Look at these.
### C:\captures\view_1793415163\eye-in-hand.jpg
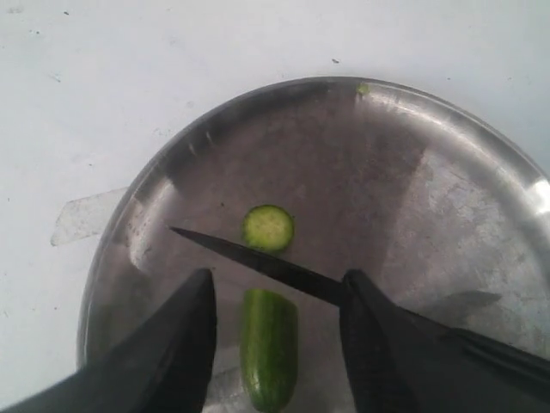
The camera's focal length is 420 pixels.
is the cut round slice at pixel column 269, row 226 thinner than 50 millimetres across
Yes.
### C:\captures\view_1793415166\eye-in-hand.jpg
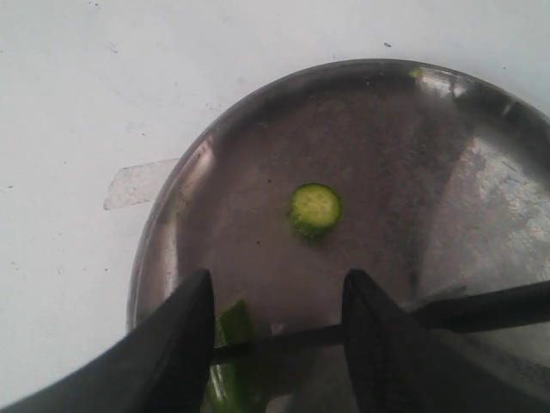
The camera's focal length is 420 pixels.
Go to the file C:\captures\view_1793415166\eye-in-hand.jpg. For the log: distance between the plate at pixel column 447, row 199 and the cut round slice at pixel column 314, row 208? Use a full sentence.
From the plate at pixel column 447, row 199 to the cut round slice at pixel column 314, row 208 it is 78 millimetres.
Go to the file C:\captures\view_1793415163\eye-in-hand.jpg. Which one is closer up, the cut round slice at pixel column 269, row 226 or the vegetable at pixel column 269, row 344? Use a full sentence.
Of the cut round slice at pixel column 269, row 226 and the vegetable at pixel column 269, row 344, the camera is closer to the vegetable.
